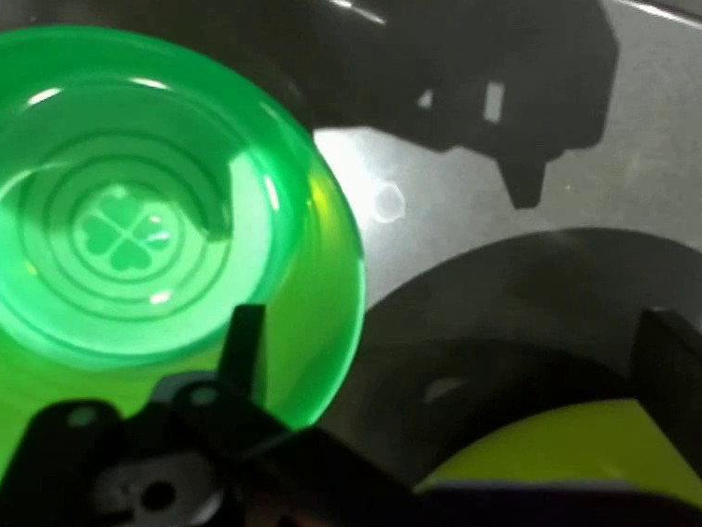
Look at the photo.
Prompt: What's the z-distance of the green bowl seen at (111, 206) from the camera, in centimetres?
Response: Roughly 18.9 centimetres.

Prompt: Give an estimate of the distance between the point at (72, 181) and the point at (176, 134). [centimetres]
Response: Roughly 3.2 centimetres.

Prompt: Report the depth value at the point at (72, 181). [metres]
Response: Roughly 0.185 metres.

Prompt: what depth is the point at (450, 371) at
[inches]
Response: Roughly 9.4 inches.

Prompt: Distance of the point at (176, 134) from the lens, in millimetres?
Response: Roughly 184 millimetres.

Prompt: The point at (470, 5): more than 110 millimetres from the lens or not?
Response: Yes.

